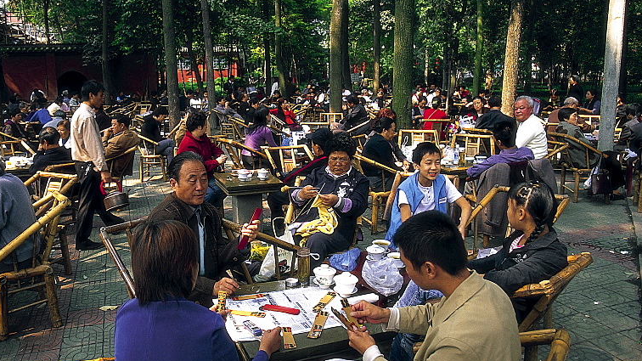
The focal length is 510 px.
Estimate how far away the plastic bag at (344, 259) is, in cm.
371.1
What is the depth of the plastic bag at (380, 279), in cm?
326.2
